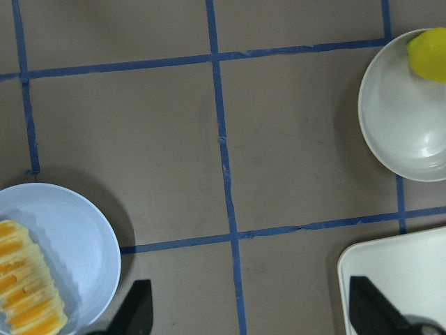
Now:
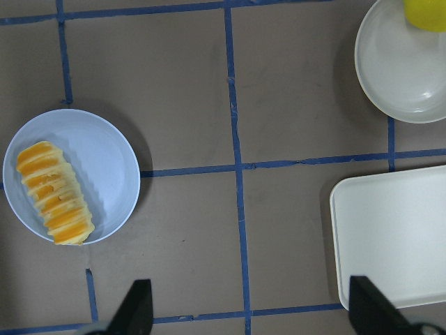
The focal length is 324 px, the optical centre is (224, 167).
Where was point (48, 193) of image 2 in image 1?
[10, 285]
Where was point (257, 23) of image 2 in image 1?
[249, 77]
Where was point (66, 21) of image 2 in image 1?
[31, 80]
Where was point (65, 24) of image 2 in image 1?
[29, 83]
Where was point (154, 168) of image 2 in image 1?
[137, 243]
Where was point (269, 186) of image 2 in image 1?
[269, 257]
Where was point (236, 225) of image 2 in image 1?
[234, 303]
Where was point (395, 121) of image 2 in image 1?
[404, 179]
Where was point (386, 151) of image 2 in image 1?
[396, 210]
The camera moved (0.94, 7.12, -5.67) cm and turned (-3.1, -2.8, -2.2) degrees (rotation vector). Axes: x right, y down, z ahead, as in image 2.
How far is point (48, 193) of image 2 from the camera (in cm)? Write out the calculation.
In image 1: (10, 285)
Lens distortion: small
With the camera's turn undone = (10, 285) rotated by (3.1, 2.8, 2.2) degrees = (32, 255)
Disparity in y = 255 − 193 = 62 px
Pixels from centre = 255 − 167 = 88 px
Depth = (focal length × move down − pixels from centre × move ahead) / disparity = (324 × 7.12 − 88 × (-5.67)) / 62 = (2306.88 − (-498.96)) / 62 = 2805.84 / 62 = 45.3 cm
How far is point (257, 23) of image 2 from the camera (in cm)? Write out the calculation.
In image 1: (249, 77)
Lens distortion: small
With the camera's turn undone = (249, 77) rotated by (3.1, 2.8, 2.2) degrees = (269, 59)
Disparity in y = 59 − 23 = 36 px
Pixels from centre = 59 − 167 = -108 px
Depth = (focal length × move down − pixels from centre × move ahead) / disparity = (324 × 7.12 − (-108) × (-5.67)) / 36 = (2306.88 − 612.36) / 36 = 1694.52 / 36 = 47.1 cm
